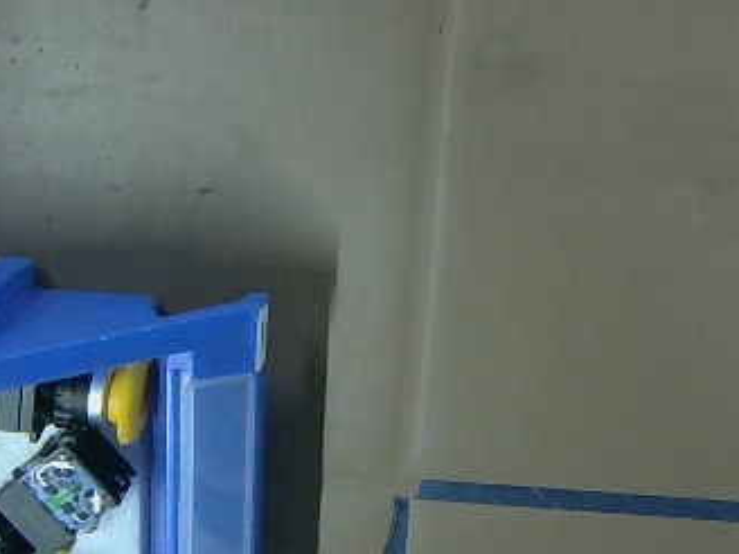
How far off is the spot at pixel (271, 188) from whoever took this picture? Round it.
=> 44 cm.
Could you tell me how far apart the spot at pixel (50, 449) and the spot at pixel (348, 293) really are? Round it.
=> 14 cm.
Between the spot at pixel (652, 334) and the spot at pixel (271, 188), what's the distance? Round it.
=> 18 cm.
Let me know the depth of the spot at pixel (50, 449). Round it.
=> 43 cm.
